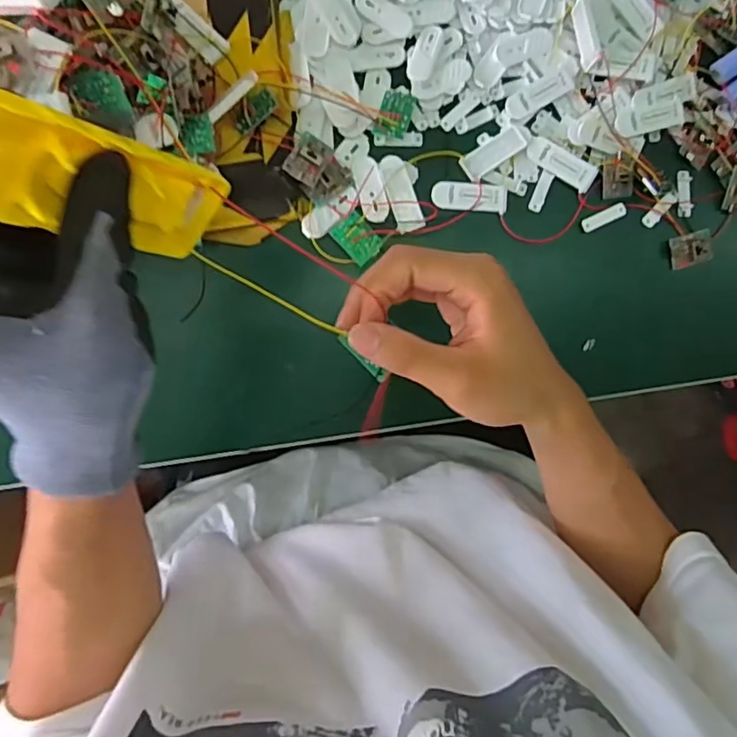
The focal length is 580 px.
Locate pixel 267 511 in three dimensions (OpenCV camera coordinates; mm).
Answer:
(-87, 122, 543)

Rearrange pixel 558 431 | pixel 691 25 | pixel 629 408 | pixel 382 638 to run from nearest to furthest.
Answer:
pixel 558 431, pixel 382 638, pixel 691 25, pixel 629 408

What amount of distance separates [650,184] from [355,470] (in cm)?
34.8

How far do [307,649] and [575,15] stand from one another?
1.552ft

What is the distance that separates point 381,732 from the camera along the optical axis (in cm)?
30.9

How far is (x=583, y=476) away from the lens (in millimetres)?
329

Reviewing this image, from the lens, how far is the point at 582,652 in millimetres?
310

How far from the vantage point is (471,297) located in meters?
0.279

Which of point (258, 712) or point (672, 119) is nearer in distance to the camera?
point (258, 712)

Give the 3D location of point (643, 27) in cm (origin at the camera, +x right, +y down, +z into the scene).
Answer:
(20.9, -25.9, 39.0)

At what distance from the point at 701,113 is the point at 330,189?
0.303 meters

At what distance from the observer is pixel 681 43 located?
401 millimetres

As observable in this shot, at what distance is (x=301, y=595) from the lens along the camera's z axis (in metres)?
0.428

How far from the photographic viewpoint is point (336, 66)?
40.6 centimetres

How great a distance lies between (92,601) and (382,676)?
0.153 m

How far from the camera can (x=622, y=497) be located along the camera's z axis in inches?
13.85

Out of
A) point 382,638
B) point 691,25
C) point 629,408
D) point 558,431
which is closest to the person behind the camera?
point 558,431

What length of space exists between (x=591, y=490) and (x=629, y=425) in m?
0.978

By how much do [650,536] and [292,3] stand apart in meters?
0.450

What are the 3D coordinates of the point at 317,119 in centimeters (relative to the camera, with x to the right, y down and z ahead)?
(-3.8, -18.7, 41.7)

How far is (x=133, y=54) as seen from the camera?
34.9 cm

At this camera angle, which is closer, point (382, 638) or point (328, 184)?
point (382, 638)

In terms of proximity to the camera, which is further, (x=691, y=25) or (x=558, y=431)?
(x=691, y=25)
